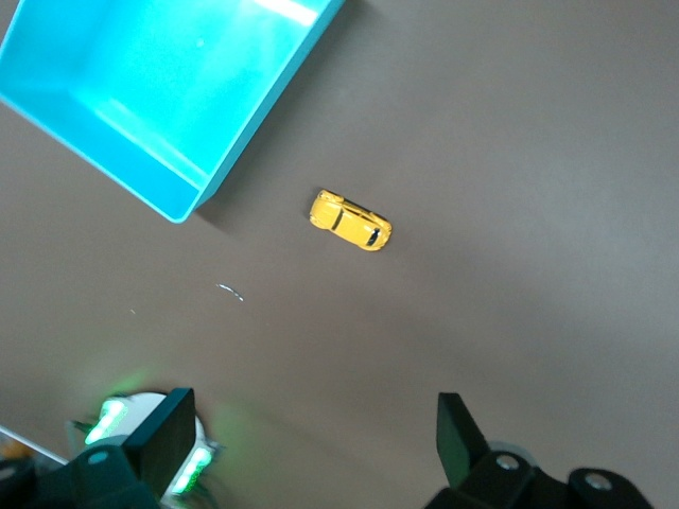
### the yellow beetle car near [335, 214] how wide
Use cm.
about 4.6 cm

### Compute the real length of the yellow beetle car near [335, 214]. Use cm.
about 10.8 cm

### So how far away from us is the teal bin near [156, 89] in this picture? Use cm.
about 50.9 cm

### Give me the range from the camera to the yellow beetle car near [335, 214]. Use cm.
about 52.4 cm

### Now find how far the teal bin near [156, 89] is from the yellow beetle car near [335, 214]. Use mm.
about 272 mm

